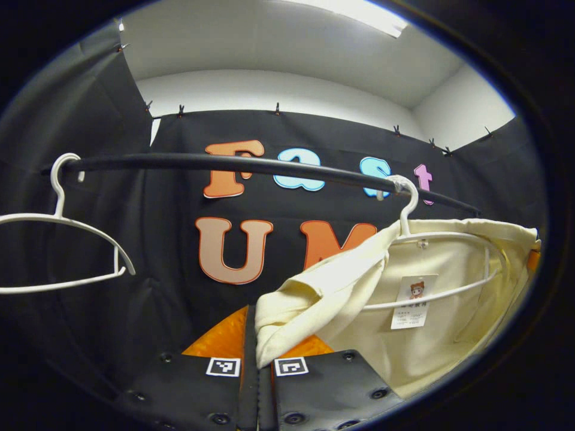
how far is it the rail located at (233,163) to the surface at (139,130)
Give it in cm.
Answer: Around 83.8 cm.
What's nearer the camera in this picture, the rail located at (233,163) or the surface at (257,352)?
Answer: The surface at (257,352).
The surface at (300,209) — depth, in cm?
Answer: Around 77.8 cm.
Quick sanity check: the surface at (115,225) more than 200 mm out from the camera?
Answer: Yes.
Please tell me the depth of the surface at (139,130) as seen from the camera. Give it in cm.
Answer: Around 59.9 cm.
